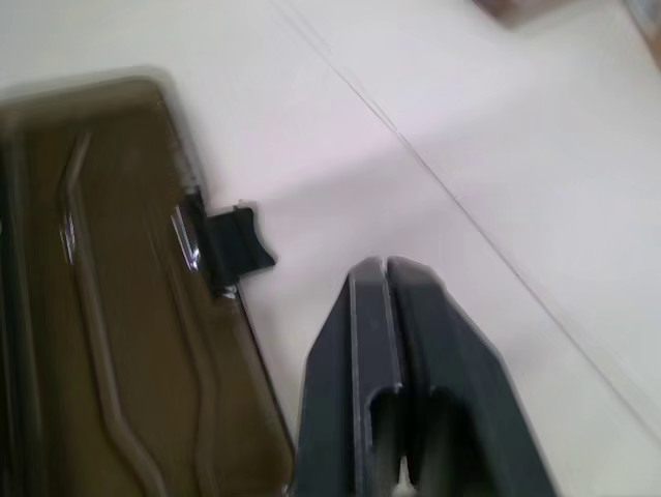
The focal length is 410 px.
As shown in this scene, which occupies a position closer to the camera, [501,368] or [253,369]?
[501,368]

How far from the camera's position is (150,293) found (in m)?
0.16

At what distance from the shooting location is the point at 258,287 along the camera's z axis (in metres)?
0.17

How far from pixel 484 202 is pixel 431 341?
155mm

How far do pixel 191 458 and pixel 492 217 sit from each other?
16.3 cm

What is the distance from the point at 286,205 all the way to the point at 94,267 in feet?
0.28

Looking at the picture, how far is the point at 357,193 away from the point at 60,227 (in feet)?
0.43

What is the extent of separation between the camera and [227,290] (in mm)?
165

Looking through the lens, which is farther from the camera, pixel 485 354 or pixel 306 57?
pixel 306 57

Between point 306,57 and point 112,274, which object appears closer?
point 112,274

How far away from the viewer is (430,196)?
20.2 cm

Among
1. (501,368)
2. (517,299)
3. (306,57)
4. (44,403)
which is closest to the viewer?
(501,368)

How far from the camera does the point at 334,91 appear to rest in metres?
0.23

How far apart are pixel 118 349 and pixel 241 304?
4.8 centimetres

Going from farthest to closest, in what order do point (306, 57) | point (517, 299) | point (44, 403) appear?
point (306, 57)
point (517, 299)
point (44, 403)

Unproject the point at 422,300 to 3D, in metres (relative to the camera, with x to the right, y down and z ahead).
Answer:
(0.016, 0.009, 0.072)

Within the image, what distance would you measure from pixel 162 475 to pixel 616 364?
6.95 inches

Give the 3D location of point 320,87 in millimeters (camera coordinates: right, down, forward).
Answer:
(-6, -93, 235)

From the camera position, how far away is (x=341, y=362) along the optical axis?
0.06m

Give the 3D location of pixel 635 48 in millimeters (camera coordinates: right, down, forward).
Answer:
(205, -135, 274)

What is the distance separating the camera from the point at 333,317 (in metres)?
0.07

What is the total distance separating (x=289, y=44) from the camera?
25.2 centimetres

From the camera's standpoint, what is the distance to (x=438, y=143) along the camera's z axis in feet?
0.72
